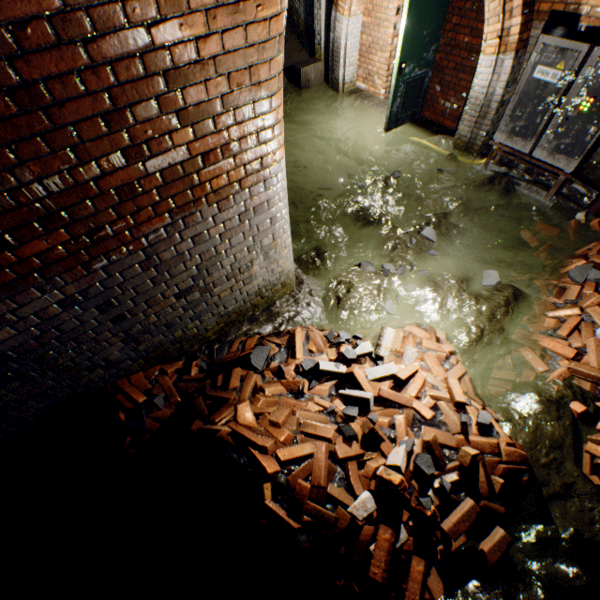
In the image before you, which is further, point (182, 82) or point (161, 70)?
point (182, 82)

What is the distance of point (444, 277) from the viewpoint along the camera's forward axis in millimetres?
3930

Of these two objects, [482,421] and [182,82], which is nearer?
[182,82]

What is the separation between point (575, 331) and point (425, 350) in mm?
1688

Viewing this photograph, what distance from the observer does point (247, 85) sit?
1736 mm

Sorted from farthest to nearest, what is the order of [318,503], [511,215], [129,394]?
[511,215] → [129,394] → [318,503]

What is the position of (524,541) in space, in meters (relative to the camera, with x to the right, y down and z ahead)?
(1.83, 1.97, 2.45)

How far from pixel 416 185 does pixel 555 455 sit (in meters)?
4.44

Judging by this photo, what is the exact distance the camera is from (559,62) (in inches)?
147

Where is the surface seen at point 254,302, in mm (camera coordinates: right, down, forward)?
(-502, 26, 3314)

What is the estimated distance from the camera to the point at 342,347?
325cm

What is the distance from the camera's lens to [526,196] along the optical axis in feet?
15.9

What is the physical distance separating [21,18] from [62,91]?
0.25m

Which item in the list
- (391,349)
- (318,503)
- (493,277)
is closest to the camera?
(318,503)

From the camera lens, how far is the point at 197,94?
1.61 metres

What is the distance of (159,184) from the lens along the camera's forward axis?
6.04 ft

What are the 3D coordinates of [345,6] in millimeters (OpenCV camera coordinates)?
(900, -5821, 5941)

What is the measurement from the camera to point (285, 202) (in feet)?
8.61

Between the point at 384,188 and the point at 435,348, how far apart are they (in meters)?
3.04

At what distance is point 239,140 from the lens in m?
1.95

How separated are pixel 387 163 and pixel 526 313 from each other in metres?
3.87

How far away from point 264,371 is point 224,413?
1.94ft

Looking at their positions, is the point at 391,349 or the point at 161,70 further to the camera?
the point at 391,349
